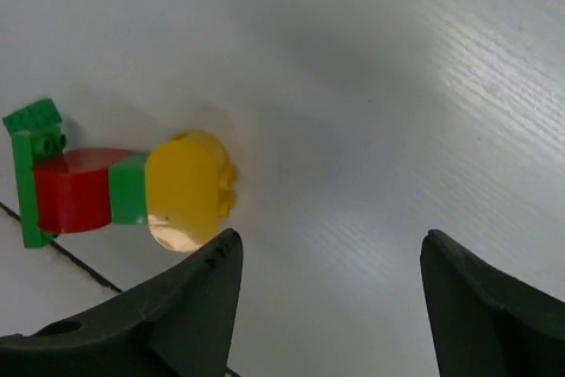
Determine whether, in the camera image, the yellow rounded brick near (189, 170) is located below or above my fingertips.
above
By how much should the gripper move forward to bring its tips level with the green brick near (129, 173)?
7.9 centimeters
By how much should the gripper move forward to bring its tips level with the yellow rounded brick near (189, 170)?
8.0 centimeters
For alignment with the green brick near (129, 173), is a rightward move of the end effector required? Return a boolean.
false
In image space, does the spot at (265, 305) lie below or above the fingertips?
below
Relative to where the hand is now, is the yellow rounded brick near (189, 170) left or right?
left
